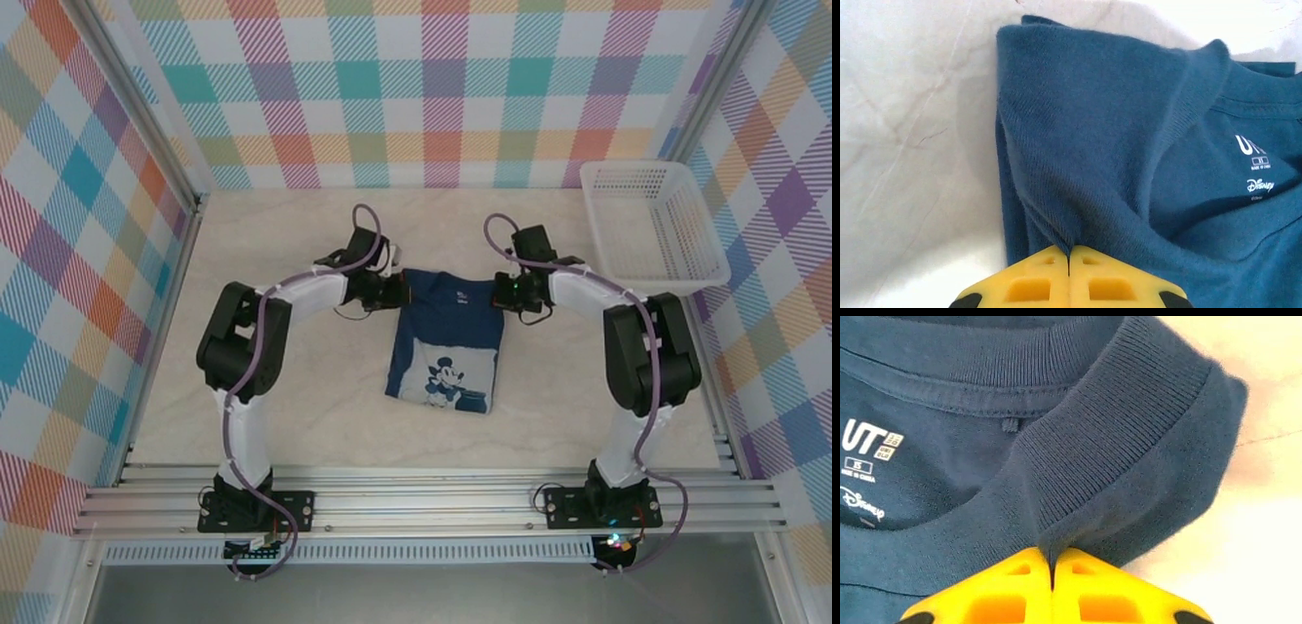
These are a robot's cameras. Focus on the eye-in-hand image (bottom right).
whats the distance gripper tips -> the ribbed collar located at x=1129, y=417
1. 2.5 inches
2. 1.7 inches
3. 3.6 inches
2

